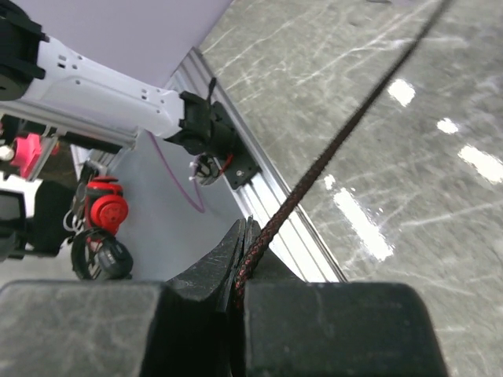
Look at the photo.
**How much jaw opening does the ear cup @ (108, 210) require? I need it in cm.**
8.2 centimetres.

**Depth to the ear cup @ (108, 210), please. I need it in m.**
0.744 metres.

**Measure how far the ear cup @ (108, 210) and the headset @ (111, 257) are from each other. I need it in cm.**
11.5 centimetres.

